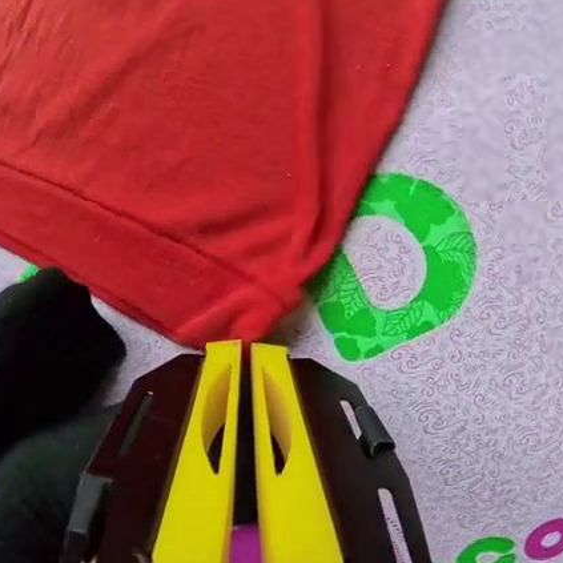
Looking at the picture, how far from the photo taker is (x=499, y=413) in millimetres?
163

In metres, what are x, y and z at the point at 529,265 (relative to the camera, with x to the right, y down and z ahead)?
(0.116, -0.011, 0.154)

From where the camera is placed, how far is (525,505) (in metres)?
0.16

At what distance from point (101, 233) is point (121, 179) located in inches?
1.31

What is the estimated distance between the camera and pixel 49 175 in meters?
0.20

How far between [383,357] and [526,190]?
10.5cm

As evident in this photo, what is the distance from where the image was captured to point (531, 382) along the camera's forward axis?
0.517ft

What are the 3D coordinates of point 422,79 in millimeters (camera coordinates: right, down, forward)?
(66, -96, 157)

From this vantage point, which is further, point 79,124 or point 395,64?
point 79,124

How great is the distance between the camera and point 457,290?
0.16 metres

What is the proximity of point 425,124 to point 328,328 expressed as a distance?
10.7cm

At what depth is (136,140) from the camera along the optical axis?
187 millimetres

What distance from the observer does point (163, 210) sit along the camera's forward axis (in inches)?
7.40

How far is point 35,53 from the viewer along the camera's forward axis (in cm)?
18.7

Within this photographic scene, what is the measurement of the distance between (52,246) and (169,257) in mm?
88

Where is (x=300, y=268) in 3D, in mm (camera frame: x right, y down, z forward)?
(9, -6, 172)

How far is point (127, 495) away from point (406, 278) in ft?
0.48

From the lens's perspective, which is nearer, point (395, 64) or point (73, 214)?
point (395, 64)

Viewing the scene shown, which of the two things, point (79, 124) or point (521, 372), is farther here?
point (79, 124)

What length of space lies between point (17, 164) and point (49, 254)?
0.228 feet

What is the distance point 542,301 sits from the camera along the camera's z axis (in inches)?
6.05
